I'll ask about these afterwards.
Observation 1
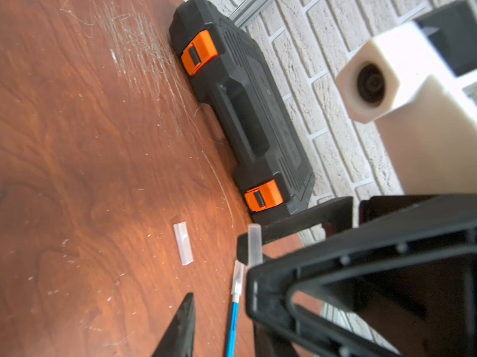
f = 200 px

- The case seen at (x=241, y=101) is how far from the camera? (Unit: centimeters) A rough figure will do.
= 32
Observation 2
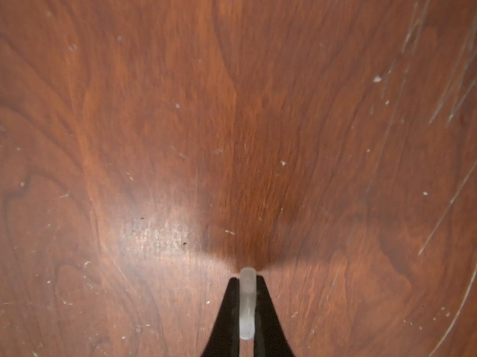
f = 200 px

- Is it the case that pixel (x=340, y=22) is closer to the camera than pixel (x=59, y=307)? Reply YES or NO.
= YES
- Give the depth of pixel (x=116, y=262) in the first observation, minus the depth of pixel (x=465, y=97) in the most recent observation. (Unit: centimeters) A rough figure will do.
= 7
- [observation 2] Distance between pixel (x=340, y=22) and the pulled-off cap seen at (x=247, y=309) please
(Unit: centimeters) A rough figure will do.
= 11
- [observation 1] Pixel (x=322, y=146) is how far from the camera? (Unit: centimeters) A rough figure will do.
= 53
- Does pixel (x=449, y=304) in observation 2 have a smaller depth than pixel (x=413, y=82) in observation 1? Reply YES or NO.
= NO
